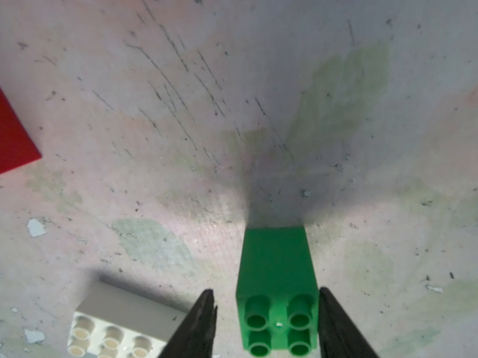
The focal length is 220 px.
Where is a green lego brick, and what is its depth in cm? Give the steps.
Location: (278, 292)
Opposite edges: (236, 292), (318, 291)
Apparent span = √((318 - 236)² + (292 - 291)²) = 82 px
Actual span ≈ 3.1 cm
Depth = focal length × actual span / apparent span = 220 × 3.1 / 82 = 8.3 cm
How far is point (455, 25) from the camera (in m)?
0.08
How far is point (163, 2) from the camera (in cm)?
8.4
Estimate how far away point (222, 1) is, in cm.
8.4
